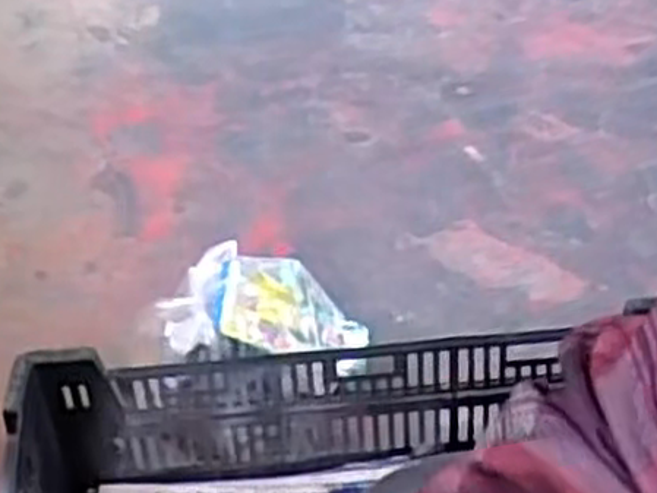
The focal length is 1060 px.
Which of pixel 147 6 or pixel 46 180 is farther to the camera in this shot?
pixel 147 6

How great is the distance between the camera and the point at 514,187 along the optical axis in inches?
55.12

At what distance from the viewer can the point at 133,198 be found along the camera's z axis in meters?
1.42

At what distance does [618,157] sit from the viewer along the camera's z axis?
1.44 meters

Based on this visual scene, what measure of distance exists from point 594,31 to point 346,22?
1.401 feet

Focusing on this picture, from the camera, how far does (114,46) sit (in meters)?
1.89

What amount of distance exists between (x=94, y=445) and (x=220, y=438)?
0.381ft

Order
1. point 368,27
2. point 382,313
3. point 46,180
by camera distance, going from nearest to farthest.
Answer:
point 382,313
point 46,180
point 368,27

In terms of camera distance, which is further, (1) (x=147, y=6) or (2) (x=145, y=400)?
(1) (x=147, y=6)

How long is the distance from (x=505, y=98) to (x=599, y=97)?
14.3 cm

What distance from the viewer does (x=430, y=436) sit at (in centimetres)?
98.9

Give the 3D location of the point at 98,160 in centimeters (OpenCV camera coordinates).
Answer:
(-33.5, -12.6, 153.9)

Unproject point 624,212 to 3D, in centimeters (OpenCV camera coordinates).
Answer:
(37.6, -4.3, 134.6)

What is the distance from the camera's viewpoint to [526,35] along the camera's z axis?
5.676 feet

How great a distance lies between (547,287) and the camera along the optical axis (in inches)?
48.57

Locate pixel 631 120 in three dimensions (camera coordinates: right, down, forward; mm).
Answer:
(437, -182, 1521)

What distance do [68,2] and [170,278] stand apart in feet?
3.37

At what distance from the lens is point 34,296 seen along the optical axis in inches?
51.62

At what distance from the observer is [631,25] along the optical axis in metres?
1.77

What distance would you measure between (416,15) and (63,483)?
3.622ft

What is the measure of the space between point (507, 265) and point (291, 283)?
12.52 inches

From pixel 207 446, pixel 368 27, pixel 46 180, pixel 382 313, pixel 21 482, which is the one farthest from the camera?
pixel 368 27
